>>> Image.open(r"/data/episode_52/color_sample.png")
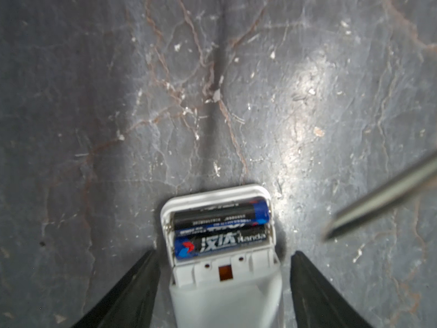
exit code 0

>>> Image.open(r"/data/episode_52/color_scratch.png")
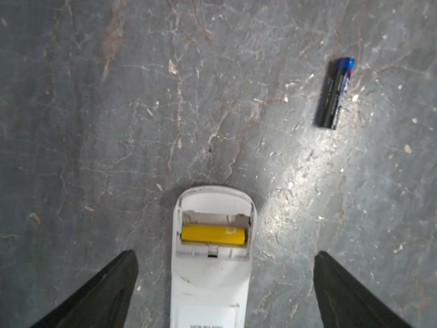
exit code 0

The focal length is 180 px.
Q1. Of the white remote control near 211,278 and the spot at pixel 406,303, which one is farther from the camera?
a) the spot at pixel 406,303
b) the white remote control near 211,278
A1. a)

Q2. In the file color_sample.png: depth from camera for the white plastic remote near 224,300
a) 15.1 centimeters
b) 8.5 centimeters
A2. b)

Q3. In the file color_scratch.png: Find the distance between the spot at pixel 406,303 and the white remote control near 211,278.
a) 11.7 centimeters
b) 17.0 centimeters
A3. b)

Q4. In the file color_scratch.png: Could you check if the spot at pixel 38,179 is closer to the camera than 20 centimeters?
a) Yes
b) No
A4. a)

